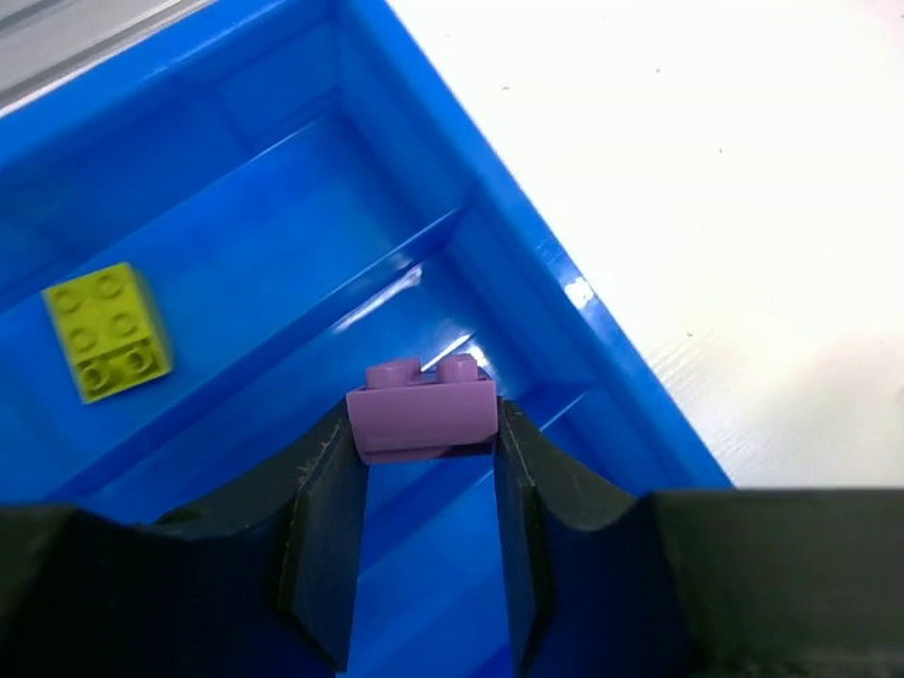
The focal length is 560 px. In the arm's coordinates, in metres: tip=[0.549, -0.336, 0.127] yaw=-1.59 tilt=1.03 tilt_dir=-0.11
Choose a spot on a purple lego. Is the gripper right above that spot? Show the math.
Purple lego: pixel (410, 415)
Spot straight below the gripper: (432, 408)
Offset right in the image ≈ -0.008 m
Offset up in the image ≈ -0.002 m
Image right, in the arm's axes = (cos(yaw), sin(yaw)) = (cos(-1.59), sin(-1.59)) = (-0.019, -1.000)
Image up, in the arm's axes = (-sin(yaw), cos(yaw)) = (1.000, -0.019)
Move = offset right × image right + offset up × image up = -0.008 × (-0.019, -1.000) + (-0.002) × (1.000, -0.019) = (-0.002, 0.008) m
New position = tip + move = (0.549, -0.336) + (-0.002, 0.008) = (0.547, -0.328) m
Distance to move = √((-0.002)² + 0.008²) = 0.008 m
Lined up (within 0.02 m)? 0.008 < 0.02, so yes
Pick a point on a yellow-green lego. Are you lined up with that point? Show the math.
Yellow-green lego: pixel (110, 338)
Spot straight below the gripper: (432, 408)
Offset right in the image ≈ -0.116 m
Offset up in the image ≈ 0.029 m
Image right, in the arm's axes = (cos(yaw), sin(yaw)) = (cos(-1.59), sin(-1.59)) = (-0.019, -1.000)
Image up, in the arm's axes = (-sin(yaw), cos(yaw)) = (1.000, -0.019)
Move = offset right × image right + offset up × image up = -0.116 × (-0.019, -1.000) + 0.029 × (1.000, -0.019) = (0.031, 0.115) m
New position = tip + move = (0.549, -0.336) + (0.031, 0.115) = (0.580, -0.221) m
Distance to move = √(0.031² + 0.115²) = 0.119 m
Lined up (within 0.02 m)? 0.119 ≥ 0.02, so no
